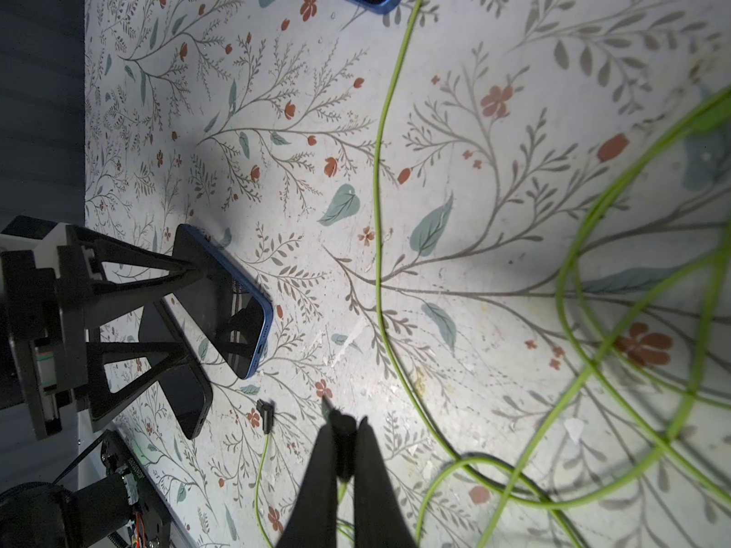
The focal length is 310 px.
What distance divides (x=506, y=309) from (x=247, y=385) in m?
0.211

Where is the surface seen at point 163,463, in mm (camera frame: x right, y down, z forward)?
(-242, 211, 358)

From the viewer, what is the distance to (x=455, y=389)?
0.511 feet

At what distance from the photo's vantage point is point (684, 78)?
0.107 m

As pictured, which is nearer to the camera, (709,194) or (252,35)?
(709,194)

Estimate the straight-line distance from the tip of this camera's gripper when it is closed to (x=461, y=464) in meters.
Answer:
0.085

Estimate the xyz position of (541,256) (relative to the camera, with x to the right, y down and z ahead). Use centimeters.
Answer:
(7.3, -0.7, 13.2)

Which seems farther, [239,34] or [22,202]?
[22,202]

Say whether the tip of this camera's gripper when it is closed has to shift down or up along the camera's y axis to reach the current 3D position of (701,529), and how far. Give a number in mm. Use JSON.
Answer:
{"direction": "down", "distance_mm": 31}

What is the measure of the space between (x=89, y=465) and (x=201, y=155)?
0.602 m

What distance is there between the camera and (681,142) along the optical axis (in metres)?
0.108

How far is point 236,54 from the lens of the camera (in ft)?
0.786

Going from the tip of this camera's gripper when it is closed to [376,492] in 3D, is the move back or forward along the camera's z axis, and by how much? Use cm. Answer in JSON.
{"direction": "back", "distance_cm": 2.6}

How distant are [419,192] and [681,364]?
0.381 feet

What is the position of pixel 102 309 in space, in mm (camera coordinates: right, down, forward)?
(-153, 19, 170)

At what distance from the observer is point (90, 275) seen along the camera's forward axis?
0.171m

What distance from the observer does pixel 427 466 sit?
0.166m

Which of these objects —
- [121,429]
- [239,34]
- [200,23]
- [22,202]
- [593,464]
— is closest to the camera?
[593,464]

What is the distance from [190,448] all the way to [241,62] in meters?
0.348

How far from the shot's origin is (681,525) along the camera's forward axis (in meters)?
0.113

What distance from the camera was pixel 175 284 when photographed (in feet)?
0.715

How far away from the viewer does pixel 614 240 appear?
11.9 cm

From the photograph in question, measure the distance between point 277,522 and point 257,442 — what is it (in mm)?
58

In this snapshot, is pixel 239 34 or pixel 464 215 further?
pixel 239 34

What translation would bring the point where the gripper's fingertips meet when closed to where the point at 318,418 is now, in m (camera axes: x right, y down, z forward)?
(-0.028, 0.043, 0.114)

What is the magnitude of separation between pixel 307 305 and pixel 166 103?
0.270 meters

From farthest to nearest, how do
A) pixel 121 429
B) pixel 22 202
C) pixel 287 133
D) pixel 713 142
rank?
pixel 22 202, pixel 121 429, pixel 287 133, pixel 713 142
